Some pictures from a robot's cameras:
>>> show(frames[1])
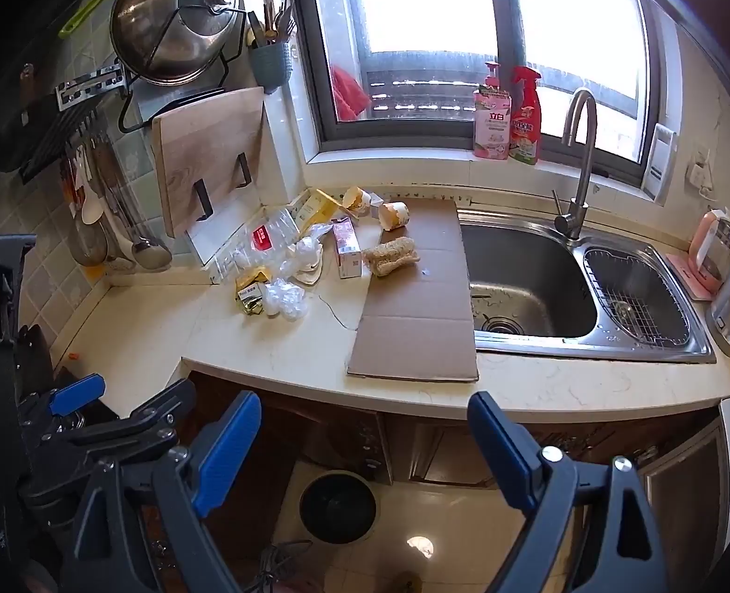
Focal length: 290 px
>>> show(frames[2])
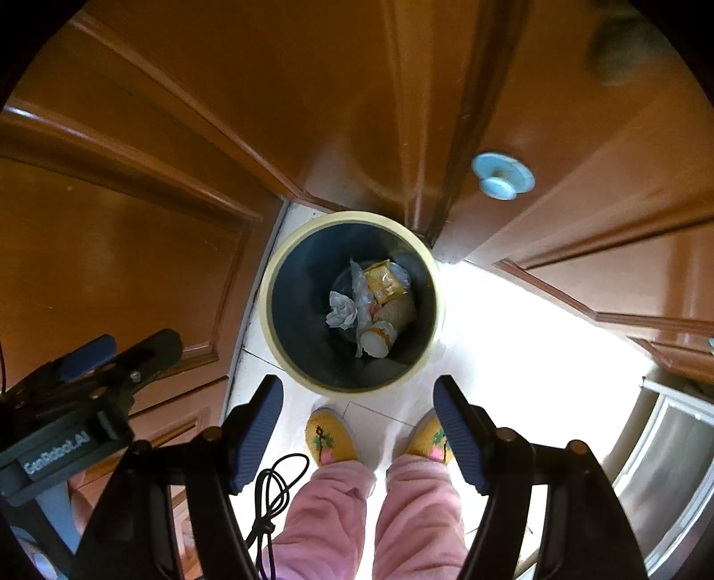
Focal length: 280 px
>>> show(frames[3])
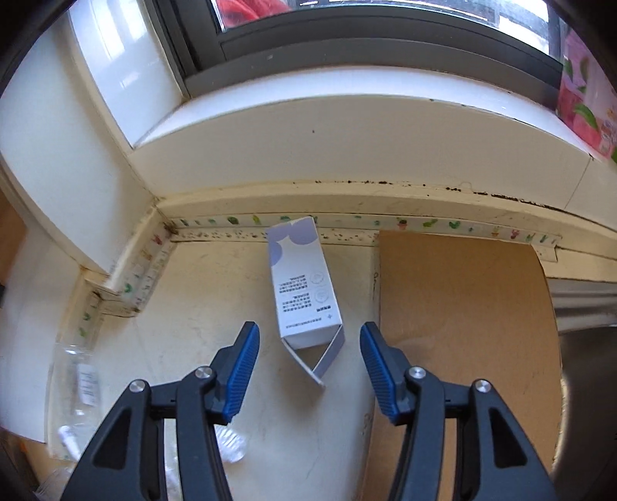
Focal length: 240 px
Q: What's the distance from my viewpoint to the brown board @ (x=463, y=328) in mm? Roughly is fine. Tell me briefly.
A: Roughly 130 mm.
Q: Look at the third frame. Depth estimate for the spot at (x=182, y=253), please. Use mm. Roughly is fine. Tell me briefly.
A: Close to 227 mm.
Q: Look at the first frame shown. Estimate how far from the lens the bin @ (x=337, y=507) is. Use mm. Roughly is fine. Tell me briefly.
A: I'd say 786 mm.
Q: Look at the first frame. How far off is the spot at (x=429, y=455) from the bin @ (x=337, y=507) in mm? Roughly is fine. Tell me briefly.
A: I'd say 516 mm.
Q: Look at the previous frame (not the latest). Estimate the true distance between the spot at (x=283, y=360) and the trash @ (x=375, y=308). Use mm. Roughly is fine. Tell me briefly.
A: roughly 230 mm
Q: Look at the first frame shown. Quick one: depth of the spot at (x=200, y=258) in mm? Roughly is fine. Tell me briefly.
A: The depth is 521 mm.
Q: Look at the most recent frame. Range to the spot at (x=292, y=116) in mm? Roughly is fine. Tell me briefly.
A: Looks like 136 mm.
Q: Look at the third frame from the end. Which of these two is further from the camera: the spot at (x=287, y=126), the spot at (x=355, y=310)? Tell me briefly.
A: The spot at (x=287, y=126).
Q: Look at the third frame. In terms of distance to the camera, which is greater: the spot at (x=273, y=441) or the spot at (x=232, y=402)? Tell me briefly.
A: The spot at (x=273, y=441) is the more distant one.
